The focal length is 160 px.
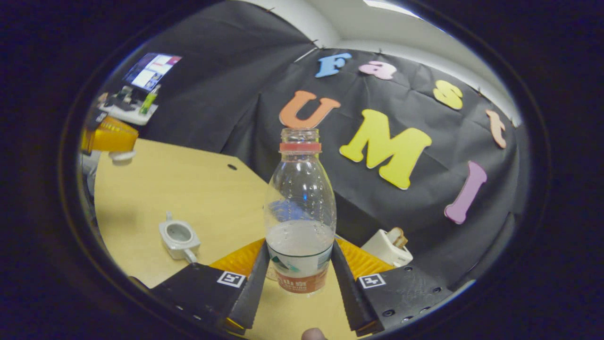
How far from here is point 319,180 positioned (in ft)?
0.364

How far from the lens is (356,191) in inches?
22.77

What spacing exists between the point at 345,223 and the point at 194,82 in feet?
4.420

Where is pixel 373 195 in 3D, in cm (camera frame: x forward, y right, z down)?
(54.7, 27.8, 9.8)

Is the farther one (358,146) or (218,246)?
(358,146)

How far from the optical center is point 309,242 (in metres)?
0.103

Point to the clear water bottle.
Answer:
[300, 208]

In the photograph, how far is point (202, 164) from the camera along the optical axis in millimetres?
585

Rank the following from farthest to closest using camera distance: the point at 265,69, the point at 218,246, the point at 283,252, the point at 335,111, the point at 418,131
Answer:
the point at 265,69, the point at 335,111, the point at 418,131, the point at 218,246, the point at 283,252

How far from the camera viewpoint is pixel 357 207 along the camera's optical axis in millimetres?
565

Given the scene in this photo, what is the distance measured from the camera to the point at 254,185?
2.312 ft

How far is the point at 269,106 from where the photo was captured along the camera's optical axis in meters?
0.899

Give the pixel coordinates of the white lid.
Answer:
(121, 156)

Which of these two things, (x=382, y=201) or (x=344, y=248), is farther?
(x=382, y=201)

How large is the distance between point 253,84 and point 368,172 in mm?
993

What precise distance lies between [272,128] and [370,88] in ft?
2.052

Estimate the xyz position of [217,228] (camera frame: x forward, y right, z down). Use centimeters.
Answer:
(30.8, -21.3, 15.5)

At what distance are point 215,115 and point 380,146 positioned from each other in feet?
3.092

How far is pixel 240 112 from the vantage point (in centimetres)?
93.6

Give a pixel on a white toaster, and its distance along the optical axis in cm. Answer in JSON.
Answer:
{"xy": [388, 245], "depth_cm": 34.2}

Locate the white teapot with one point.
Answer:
(178, 234)
